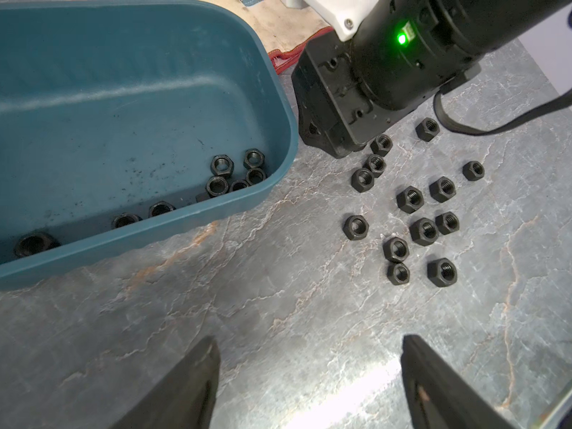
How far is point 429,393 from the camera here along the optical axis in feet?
0.238

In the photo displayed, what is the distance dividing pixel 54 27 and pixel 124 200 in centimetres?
11.8

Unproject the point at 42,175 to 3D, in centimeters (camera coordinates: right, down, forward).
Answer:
(-18.4, -2.8, 20.0)

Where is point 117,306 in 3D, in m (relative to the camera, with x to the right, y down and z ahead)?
(-0.119, 0.062, 0.184)

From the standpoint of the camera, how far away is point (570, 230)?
0.282 m

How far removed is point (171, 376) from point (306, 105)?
5.80 inches

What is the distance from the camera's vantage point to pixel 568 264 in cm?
26.4

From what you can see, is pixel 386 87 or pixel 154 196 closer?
pixel 386 87

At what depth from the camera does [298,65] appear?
146 millimetres

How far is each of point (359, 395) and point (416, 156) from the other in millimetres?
240

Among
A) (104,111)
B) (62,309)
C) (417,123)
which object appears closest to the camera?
(62,309)

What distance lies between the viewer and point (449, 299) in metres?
0.226

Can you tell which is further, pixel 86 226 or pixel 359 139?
pixel 86 226

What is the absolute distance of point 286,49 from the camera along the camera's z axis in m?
0.274

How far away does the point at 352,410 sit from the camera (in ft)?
0.609

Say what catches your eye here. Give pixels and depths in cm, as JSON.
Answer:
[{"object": "storage box", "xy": [110, 111], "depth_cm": 22.5}, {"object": "desktop", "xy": [296, 315], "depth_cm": 20.0}]

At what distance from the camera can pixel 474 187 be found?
27.6 centimetres

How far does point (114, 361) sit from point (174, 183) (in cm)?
12.6
